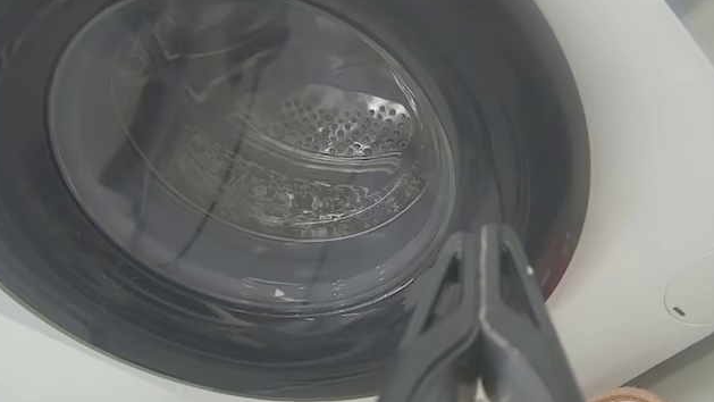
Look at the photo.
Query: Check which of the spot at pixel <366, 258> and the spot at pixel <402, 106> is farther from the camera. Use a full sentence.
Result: Given the spot at pixel <366, 258> and the spot at pixel <402, 106>, the farther one from the lens is the spot at pixel <366, 258>.
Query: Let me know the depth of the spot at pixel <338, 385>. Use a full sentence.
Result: From the look of it, the spot at pixel <338, 385> is 50.9 centimeters from the camera.
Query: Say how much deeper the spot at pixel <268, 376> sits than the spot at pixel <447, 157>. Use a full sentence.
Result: The depth of the spot at pixel <268, 376> exceeds that of the spot at pixel <447, 157> by 12.8 centimeters.
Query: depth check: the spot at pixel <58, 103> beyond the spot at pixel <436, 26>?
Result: Yes
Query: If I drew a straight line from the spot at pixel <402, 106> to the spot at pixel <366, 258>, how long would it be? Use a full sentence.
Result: A string stretched from the spot at pixel <402, 106> to the spot at pixel <366, 258> would measure 14.7 centimeters.
